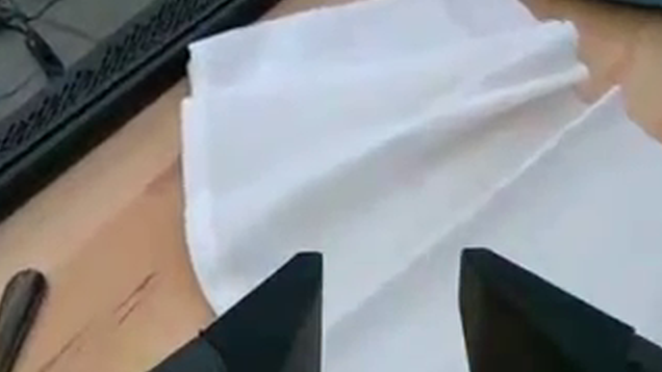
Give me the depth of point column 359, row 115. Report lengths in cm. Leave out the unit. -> 40.1
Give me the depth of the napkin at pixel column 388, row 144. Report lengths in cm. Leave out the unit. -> 37.8
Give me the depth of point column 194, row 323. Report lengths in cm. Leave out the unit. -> 31.9
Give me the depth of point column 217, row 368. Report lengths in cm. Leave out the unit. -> 6.7
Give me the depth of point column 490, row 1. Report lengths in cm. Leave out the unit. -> 46.1
